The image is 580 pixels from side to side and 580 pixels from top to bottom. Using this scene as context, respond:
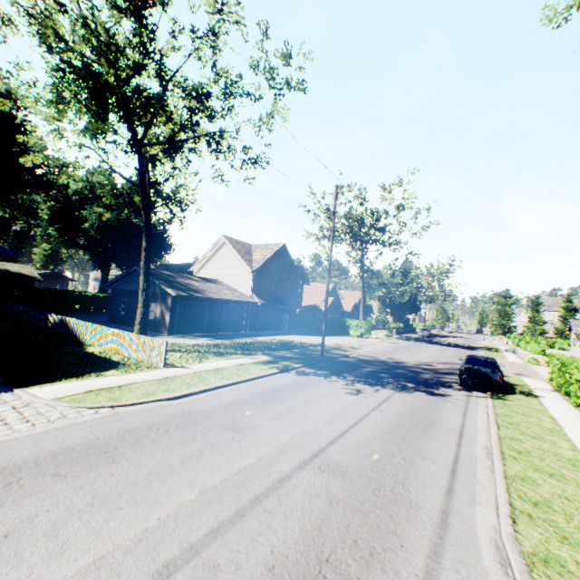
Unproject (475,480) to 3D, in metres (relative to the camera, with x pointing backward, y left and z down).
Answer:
(-6.38, -4.08, 4.20)

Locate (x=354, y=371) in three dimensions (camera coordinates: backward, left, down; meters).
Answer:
(-16.80, -3.75, 4.70)

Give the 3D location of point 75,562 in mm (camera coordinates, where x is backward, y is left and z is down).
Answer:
(-3615, 2672, 3395)

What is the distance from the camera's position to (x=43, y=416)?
24.2ft

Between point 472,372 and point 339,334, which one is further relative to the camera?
point 339,334

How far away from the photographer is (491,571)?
4047 mm

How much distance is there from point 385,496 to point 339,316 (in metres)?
49.3

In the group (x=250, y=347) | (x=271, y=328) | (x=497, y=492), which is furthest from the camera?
(x=271, y=328)

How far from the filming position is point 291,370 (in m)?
15.6

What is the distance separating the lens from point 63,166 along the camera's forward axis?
52.0 meters

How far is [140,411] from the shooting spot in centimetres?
829

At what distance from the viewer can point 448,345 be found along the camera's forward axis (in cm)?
3897

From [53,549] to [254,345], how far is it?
1891 centimetres

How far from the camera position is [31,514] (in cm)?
429

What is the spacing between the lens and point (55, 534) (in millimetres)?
3990

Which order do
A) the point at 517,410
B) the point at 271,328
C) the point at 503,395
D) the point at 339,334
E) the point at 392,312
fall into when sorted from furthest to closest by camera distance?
the point at 392,312
the point at 339,334
the point at 271,328
the point at 503,395
the point at 517,410

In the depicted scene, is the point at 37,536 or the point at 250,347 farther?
the point at 250,347

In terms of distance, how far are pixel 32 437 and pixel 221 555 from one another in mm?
5388

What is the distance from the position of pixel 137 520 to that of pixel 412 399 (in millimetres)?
10852

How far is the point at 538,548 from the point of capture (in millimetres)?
4426

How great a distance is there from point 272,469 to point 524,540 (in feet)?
14.2

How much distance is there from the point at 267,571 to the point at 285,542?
1.74ft

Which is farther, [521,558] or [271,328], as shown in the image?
[271,328]
